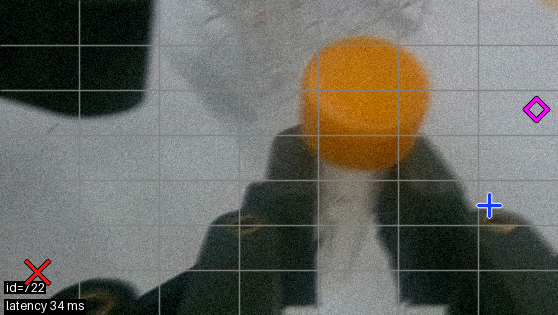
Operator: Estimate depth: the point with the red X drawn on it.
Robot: about 0.224 m
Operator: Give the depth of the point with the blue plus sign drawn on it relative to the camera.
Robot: about 0.221 m
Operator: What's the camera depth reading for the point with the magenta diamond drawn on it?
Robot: about 0.259 m
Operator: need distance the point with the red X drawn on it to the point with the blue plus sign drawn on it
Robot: about 0.244 m
